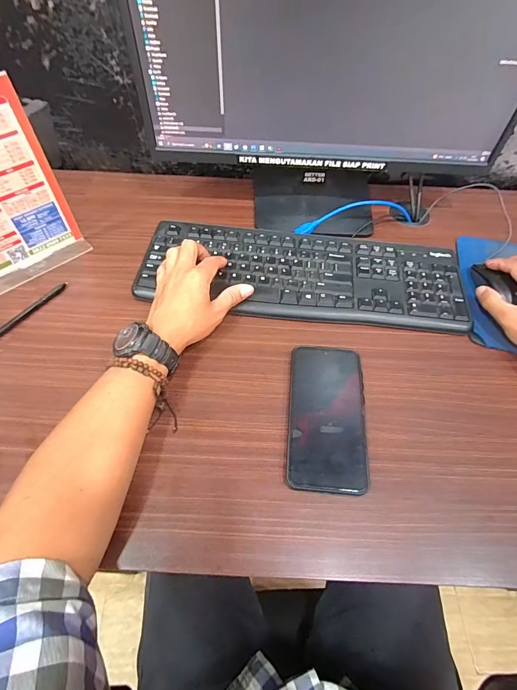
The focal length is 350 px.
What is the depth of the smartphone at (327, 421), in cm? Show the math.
Opposite edges: (332, 348), (326, 493)
Actual span parallel to the image plane ≈ 15.5 cm
Span in the image = √((332 − 326)² + (493 − 348)²) = 145 px
Depth = focal length × actual span / span in the image = 350 × 15.5 / 145 = 37.4 cm
